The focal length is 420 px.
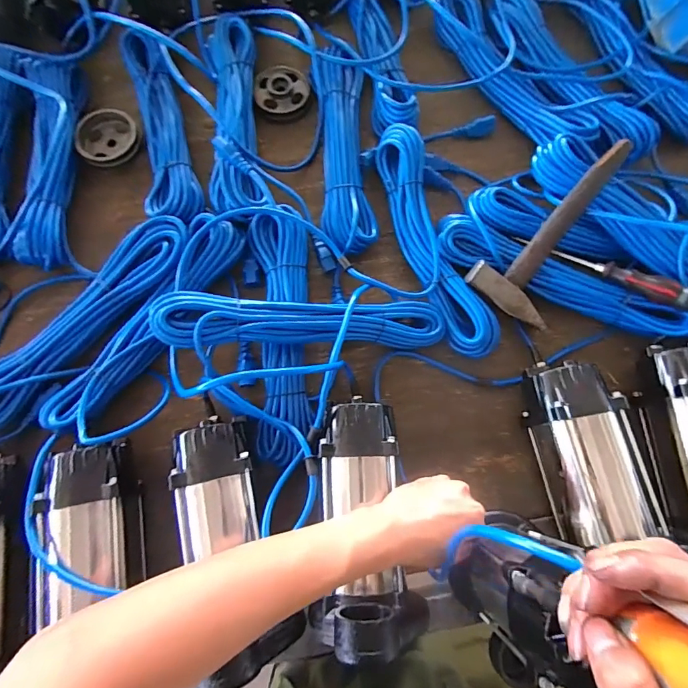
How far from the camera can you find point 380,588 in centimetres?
43.5

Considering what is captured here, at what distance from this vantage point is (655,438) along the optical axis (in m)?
0.524

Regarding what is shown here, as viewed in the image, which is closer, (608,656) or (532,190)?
(608,656)

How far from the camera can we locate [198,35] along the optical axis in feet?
2.214

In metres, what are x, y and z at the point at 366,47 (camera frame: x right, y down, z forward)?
(0.036, -0.476, 0.681)

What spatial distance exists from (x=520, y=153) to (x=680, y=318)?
336 millimetres

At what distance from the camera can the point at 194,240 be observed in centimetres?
56.7

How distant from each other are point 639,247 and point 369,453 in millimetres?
447

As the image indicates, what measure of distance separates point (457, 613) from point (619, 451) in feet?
0.859

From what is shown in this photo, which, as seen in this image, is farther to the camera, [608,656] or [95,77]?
[95,77]

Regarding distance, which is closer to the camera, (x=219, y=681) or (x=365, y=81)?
(x=219, y=681)

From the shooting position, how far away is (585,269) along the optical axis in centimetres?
56.6

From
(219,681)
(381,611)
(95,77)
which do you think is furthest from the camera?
(95,77)

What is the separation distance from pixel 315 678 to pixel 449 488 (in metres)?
0.251

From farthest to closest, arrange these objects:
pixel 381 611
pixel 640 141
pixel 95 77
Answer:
1. pixel 95 77
2. pixel 640 141
3. pixel 381 611

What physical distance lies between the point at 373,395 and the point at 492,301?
0.198 m

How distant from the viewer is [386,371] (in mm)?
570

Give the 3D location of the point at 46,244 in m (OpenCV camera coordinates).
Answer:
(-0.408, -0.137, 0.582)

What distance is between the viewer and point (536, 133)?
649 mm

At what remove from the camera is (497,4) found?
660 millimetres

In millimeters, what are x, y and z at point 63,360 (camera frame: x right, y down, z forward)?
(-364, 21, 551)

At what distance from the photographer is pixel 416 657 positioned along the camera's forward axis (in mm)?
467

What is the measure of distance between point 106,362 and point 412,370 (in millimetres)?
389
